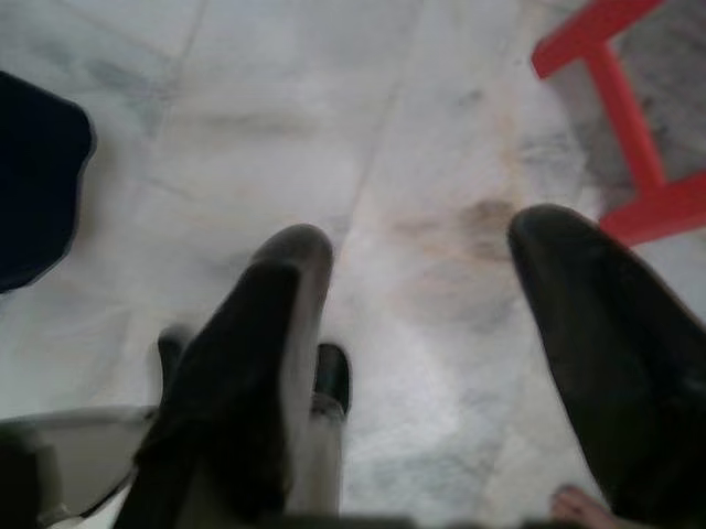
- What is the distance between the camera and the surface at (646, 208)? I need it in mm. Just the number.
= 551
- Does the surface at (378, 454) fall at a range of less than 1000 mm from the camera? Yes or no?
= yes
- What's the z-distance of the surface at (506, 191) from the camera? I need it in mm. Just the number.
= 646
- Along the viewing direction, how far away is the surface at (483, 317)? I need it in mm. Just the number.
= 643
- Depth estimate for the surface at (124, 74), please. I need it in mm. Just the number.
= 658
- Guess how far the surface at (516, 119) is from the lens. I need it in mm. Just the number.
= 650
